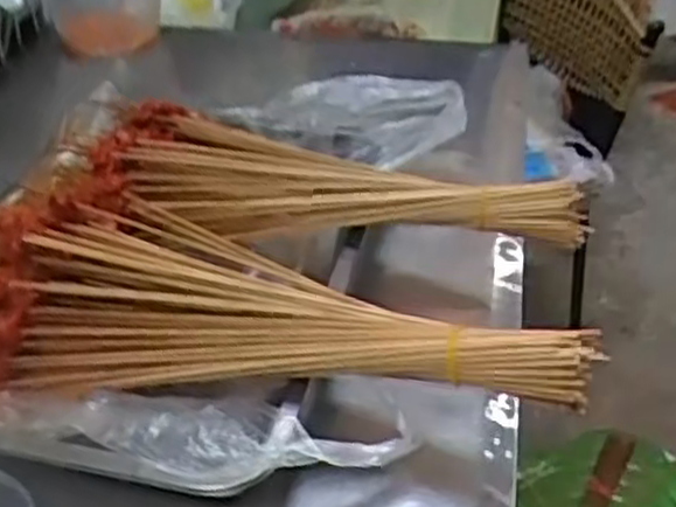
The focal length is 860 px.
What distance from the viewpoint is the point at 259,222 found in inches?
24.89

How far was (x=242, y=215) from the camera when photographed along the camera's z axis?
0.627 meters

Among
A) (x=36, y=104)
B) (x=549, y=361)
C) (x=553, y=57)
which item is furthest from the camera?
(x=553, y=57)

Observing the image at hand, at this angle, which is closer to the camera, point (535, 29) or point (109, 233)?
point (109, 233)

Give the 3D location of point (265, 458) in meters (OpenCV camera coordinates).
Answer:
(-0.037, 0.105, 0.441)

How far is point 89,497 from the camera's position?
0.511m

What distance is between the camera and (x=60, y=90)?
1.091 meters

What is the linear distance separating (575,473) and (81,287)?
0.813 metres

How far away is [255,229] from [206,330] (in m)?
0.148

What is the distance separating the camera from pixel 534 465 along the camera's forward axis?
42.86 inches

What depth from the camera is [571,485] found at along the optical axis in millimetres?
1136

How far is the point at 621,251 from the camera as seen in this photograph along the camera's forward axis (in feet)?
6.760

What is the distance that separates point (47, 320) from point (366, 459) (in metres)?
0.210

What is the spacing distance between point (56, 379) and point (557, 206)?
339 mm

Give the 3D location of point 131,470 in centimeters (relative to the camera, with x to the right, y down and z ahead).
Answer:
(-10.8, 11.3, 44.7)

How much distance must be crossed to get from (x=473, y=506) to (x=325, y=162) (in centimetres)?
27.6

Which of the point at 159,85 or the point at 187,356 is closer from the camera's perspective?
the point at 187,356

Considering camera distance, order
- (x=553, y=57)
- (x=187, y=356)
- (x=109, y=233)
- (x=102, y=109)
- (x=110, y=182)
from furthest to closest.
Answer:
(x=553, y=57) → (x=102, y=109) → (x=110, y=182) → (x=109, y=233) → (x=187, y=356)

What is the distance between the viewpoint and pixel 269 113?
2.526 feet

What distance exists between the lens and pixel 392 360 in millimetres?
472

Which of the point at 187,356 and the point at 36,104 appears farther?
the point at 36,104

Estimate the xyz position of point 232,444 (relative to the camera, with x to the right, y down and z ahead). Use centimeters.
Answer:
(-5.4, 9.8, 44.0)

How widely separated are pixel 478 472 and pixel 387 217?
189mm
